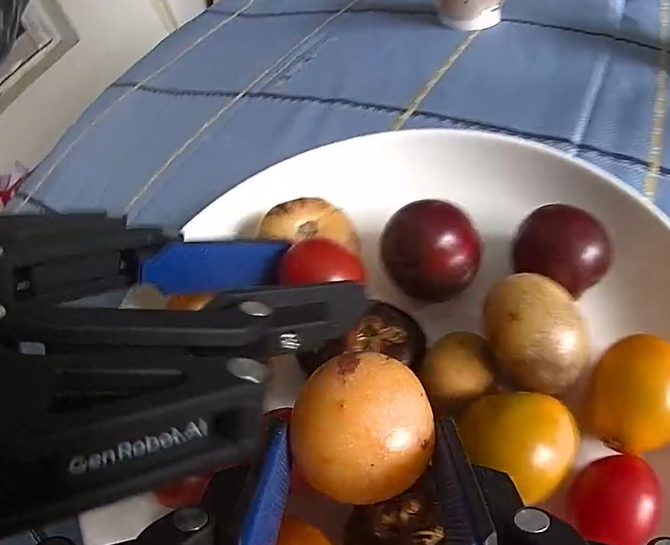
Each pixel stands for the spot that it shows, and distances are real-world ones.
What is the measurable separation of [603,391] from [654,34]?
1.145 feet

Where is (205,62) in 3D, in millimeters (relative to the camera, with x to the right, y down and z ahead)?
(-135, -219, 442)

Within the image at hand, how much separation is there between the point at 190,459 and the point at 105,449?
1.5 centimetres

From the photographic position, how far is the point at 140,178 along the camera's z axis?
336 millimetres

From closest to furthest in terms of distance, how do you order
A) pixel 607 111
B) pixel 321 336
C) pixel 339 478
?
pixel 339 478, pixel 321 336, pixel 607 111

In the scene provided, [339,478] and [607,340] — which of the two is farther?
[607,340]

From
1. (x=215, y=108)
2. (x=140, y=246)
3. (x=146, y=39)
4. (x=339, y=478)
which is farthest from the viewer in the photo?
(x=146, y=39)

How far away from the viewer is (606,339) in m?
0.16

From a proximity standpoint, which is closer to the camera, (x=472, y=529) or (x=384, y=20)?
(x=472, y=529)

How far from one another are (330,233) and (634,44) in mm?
311

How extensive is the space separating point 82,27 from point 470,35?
3.993 ft

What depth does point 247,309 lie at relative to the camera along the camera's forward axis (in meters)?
0.11

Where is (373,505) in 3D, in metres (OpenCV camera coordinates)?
(0.011, 0.068, 0.125)

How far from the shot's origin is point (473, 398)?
5.56 inches

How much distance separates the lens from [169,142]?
14.05 inches

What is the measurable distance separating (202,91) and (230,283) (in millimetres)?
306

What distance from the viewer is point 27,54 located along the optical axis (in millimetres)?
1029

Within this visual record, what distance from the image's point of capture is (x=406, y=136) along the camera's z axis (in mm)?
215

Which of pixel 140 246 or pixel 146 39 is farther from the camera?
pixel 146 39

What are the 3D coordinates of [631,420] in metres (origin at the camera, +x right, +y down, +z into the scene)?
(0.088, 0.043, 0.115)

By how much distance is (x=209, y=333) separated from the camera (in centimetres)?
9.4

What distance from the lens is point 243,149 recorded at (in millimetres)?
317

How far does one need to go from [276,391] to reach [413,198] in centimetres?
10.6
